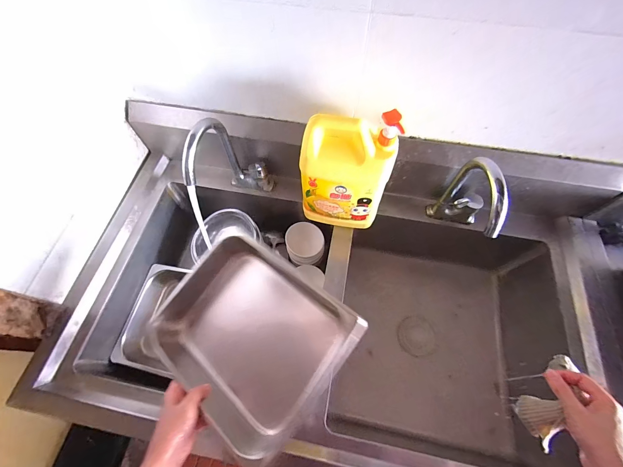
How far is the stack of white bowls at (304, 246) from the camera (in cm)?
86.2
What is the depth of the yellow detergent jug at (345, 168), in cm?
62.2
